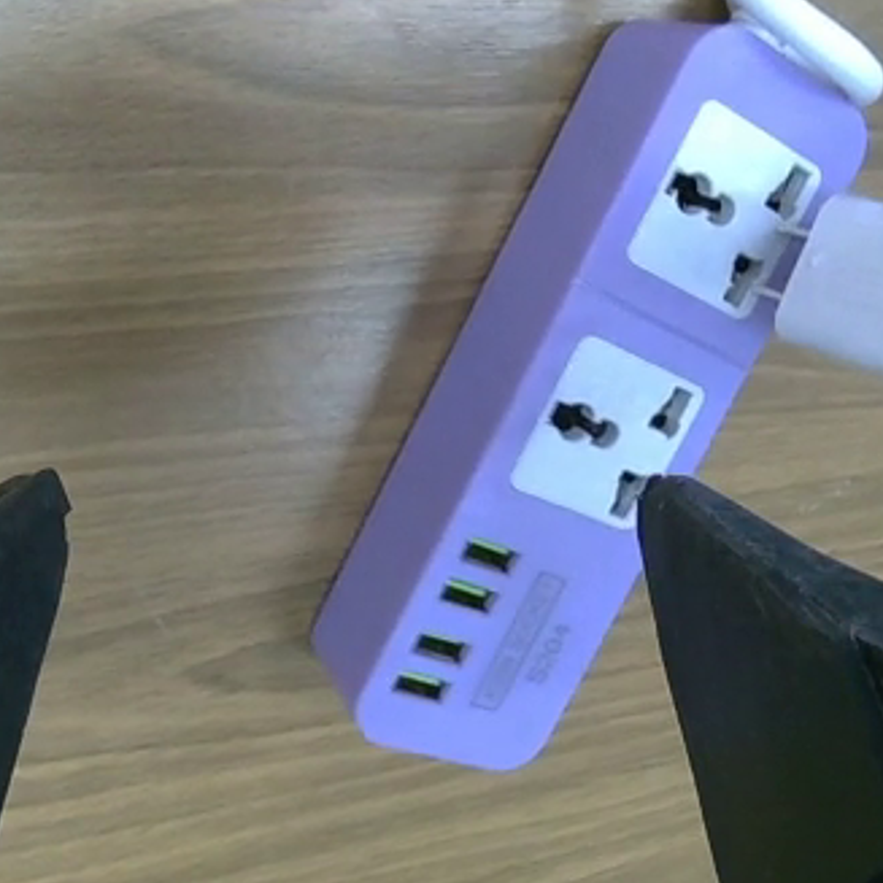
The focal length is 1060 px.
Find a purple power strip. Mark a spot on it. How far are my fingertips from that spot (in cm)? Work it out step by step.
Where the fingertips would meet: at (352, 495), depth ≈ 14.9 cm
Purple power strip: at (490, 568), depth ≈ 21.3 cm
Forward = object depth - fingertip depth = 21.3 - 14.9 = 6.4 cm
Right of the fingertips ≈ 2.5 cm
Down from the fingertips ≈ 2.2 cm
Straight-line distance = sqrt(forward^2 + right^2 + down^2) = sqrt(6.4^2 + 2.5^2 + 2.2^2) = 7.2 cm
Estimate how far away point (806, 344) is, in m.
0.188
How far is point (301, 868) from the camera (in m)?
0.261
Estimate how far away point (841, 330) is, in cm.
18.0
